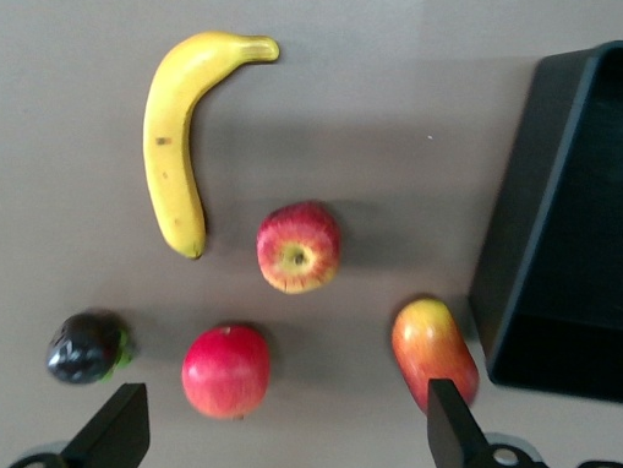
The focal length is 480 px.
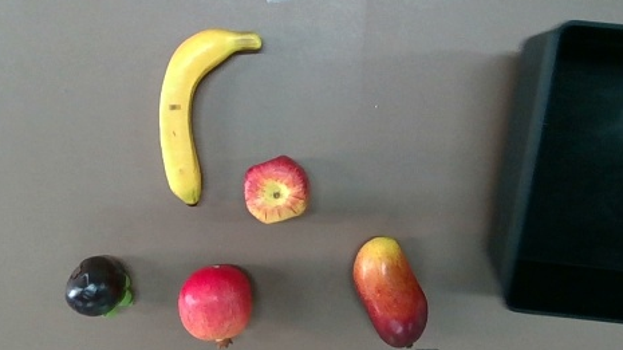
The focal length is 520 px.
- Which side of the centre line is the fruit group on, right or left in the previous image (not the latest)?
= right
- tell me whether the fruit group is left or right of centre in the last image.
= left
